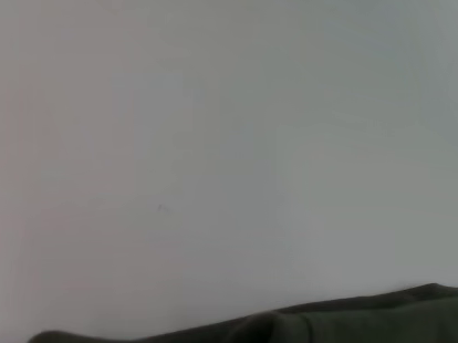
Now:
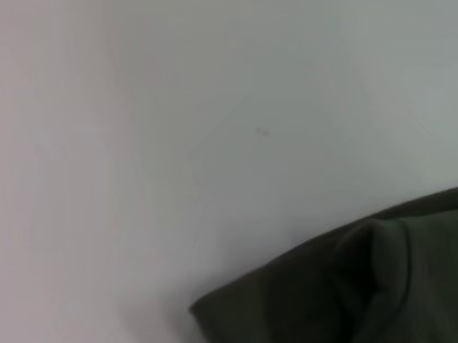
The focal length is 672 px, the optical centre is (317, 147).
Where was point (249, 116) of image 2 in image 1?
[143, 192]
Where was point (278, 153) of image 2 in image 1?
[170, 233]
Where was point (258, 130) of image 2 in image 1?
[151, 206]
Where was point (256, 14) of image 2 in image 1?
[166, 100]
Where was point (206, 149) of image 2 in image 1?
[88, 217]
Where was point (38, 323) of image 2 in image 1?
out of view
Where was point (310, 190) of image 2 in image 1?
[201, 276]
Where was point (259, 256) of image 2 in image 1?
[132, 339]
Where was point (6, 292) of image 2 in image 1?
out of view
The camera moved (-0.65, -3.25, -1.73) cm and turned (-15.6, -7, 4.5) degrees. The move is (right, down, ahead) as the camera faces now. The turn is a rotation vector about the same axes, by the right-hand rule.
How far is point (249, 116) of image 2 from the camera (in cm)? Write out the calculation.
Same point in image 1: (143, 192)
Lens distortion: small
Without the rotation = (143, 192) rotated by (15.6, 7, -4.5) degrees = (223, 18)
Shift in y = 18 - 116 = -98 px
Pixels from centre = 18 - 147 = -129 px
Depth = (focal length · move down - pixels from centre · move ahead) / shift = (672 · (-3.25) - (-129) · (-1.73)) / (-98) = (-2184 - 223.17) / (-98) = -2407.17 / (-98) = 24.6 cm
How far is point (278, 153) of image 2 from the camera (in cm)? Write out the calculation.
Same point in image 1: (170, 233)
Lens distortion: small
Without the rotation = (170, 233) rotated by (15.6, 7, -4.5) degrees = (254, 57)
Shift in y = 57 - 153 = -96 px
Pixels from centre = 57 - 147 = -90 px
Depth = (focal length · move down - pixels from centre · move ahead) / shift = (672 · (-3.25) - (-90) · (-1.73)) / (-96) = (-2184 - 155.7) / (-96) = -2339.7 / (-96) = 24.4 cm
